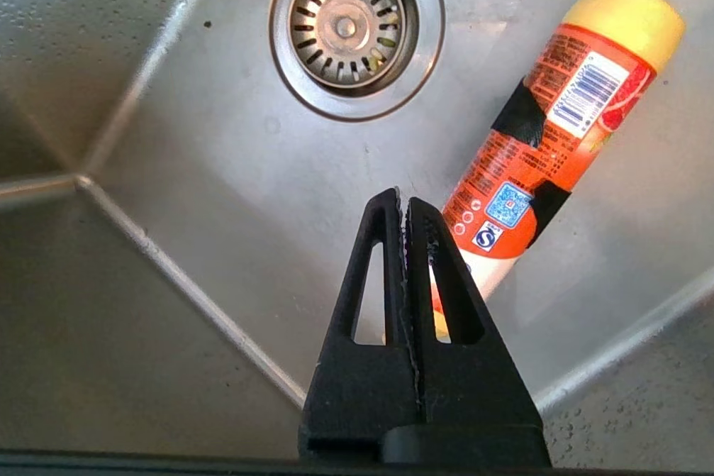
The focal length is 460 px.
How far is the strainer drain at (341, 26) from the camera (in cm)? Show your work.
Physical span ~ 7.5 cm
Endpoints: (291, 30), (405, 23)
Apparent span = sqrt((405 - 291)**2 + (30 - 23)**2) = 114 px
Distance = focal length * physical span / apparent span = 460 * 7.5 / 114 = 30.3 cm
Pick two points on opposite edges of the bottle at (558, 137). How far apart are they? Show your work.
Physical span ~ 5.2 cm
Endpoints: (508, 100), (591, 162)
Apparent span = sqrt((591 - 508)**2 + (162 - 100)**2) = 104 px
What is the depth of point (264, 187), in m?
0.331
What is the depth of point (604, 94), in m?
0.214
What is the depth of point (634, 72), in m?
0.211
